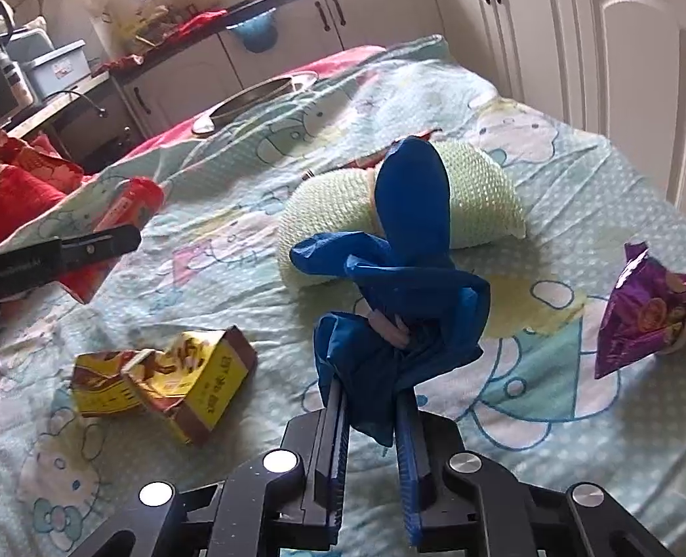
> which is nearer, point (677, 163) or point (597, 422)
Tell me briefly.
Point (597, 422) is closest.
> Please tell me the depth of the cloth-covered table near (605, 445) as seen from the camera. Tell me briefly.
10.8 cm, roughly.
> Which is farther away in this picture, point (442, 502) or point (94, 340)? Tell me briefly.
I think point (94, 340).
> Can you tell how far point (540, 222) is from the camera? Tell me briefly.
That's 19.6 cm.
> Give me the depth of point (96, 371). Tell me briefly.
The depth is 18.9 cm.
